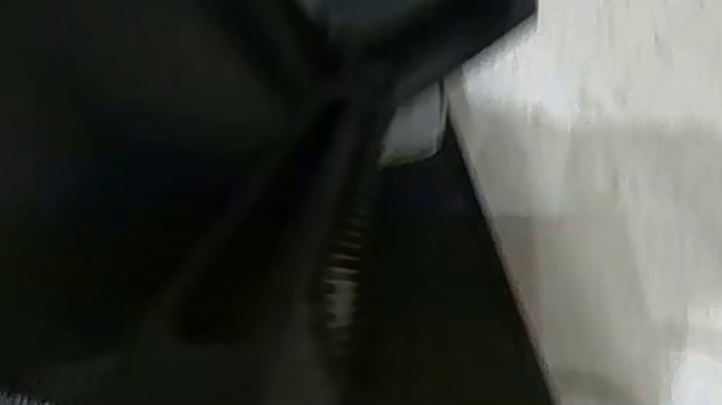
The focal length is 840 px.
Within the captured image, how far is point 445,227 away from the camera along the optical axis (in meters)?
0.264

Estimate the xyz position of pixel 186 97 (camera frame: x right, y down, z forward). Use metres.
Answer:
(-0.036, -0.023, 0.189)

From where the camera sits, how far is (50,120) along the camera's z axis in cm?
17.3

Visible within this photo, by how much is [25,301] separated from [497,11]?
128 mm

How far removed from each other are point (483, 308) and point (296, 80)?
0.292ft

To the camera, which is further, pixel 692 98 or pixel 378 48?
pixel 692 98

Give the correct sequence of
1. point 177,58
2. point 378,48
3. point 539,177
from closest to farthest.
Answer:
point 177,58, point 378,48, point 539,177

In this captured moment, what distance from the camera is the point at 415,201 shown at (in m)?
0.268

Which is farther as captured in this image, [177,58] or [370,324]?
[370,324]

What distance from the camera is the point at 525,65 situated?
296 millimetres

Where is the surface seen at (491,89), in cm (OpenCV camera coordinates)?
(4.6, -4.0, 29.5)

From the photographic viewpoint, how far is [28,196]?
0.603 feet

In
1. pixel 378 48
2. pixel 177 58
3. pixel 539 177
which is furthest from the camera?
pixel 539 177

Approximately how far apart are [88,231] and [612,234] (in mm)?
151

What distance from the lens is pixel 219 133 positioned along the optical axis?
202 millimetres

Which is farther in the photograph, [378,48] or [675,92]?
[675,92]

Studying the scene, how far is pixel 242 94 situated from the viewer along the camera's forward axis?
7.88 inches

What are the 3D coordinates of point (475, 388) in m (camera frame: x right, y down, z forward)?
(0.033, 0.052, 0.240)

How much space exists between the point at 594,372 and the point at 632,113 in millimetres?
92

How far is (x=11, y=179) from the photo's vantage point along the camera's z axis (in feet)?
0.585

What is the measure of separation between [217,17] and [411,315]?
4.36 inches

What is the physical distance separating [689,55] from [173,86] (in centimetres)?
18.8

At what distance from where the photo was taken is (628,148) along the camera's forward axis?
274 mm
